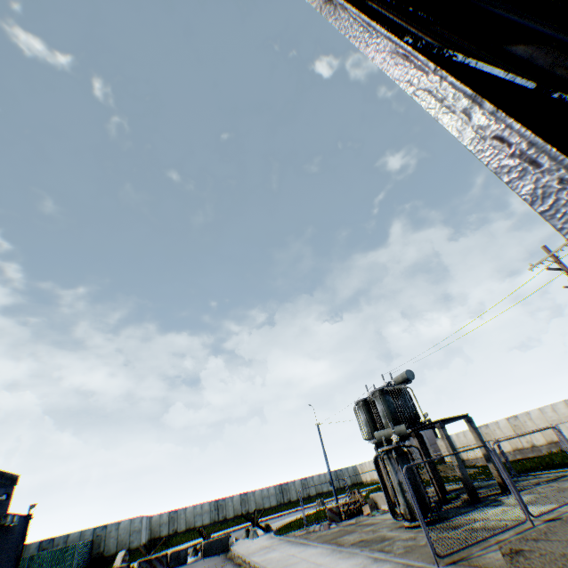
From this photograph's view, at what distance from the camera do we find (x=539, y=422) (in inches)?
1075

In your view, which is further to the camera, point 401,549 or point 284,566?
point 284,566

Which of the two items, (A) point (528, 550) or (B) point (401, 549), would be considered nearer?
(A) point (528, 550)

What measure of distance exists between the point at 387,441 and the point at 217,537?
14.5 meters

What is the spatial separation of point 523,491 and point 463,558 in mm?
9124

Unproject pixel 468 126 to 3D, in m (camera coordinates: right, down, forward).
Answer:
(1.06, -0.90, 1.65)

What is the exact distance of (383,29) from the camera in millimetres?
2347

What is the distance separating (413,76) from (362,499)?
2438cm

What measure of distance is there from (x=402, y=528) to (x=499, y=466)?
5.64 metres

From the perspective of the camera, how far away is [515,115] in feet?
6.14

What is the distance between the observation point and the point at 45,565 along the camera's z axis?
2532cm

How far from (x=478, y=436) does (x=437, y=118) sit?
19100mm

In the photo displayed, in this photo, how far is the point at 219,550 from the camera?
64.4ft

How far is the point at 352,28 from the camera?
9.06ft

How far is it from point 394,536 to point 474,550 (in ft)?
14.8

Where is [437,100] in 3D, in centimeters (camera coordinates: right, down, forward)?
(99, -119, 185)

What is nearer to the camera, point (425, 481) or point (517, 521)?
point (517, 521)

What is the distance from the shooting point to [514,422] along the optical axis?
29.3 metres

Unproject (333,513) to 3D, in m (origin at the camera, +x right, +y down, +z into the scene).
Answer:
(3.20, 14.92, 18.50)

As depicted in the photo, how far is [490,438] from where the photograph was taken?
3160 cm

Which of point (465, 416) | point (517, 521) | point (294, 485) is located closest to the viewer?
point (517, 521)

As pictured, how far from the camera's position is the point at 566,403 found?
25.4 metres

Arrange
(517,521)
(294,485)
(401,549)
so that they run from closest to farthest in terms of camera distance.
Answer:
(517,521) < (401,549) < (294,485)
